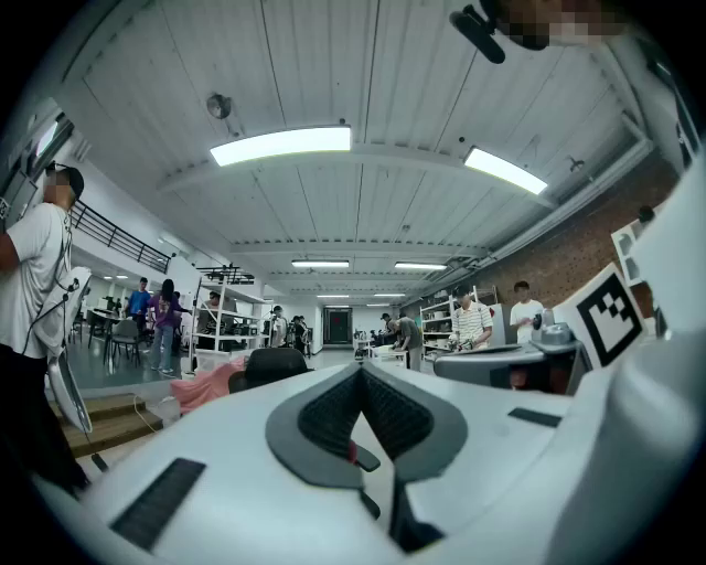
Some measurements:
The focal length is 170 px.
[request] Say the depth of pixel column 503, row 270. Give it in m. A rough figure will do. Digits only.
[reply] 2.9
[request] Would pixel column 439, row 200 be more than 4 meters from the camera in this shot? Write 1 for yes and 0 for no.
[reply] 0
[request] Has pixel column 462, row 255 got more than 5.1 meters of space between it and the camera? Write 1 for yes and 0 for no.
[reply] 0
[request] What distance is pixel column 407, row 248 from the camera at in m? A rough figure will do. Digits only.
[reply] 3.3
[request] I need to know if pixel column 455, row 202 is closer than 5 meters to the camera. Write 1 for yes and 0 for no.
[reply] 1
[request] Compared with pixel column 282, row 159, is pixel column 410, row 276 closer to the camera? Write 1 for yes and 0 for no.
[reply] 0
